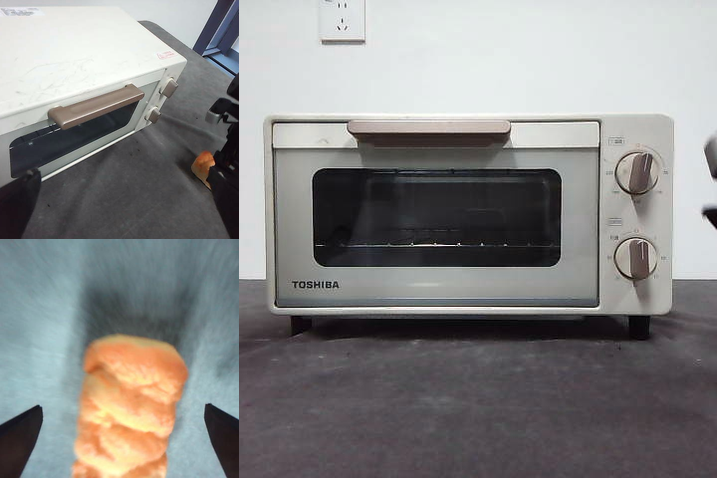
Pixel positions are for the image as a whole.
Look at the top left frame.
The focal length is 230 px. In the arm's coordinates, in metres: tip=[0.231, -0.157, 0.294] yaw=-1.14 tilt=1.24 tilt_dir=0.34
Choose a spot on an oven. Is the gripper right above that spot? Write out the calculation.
Oven: at (62, 65)
Where the gripper would land: (104, 228)
Gap right in the image: about -0.070 m
Gap up in the image: about 0.188 m
Image right, in the arm's axes = (cos(yaw), sin(yaw)) = (cos(-1.14), sin(-1.14)) = (0.418, -0.909)
Image up, in the arm's axes = (-sin(yaw), cos(yaw)) = (0.909, 0.418)
Move = gap right * image right + gap up * image up = -0.070 * (0.418, -0.909) + 0.188 * (0.909, 0.418) = (0.142, 0.142) m
New position = tip + move = (0.231, -0.157) + (0.142, 0.142) = (0.373, -0.015) m
Distance to move = sqrt(0.142^2 + 0.142^2) = 0.201 m
Lined up (within 0.02 m)? 0.201 >= 0.02, so no
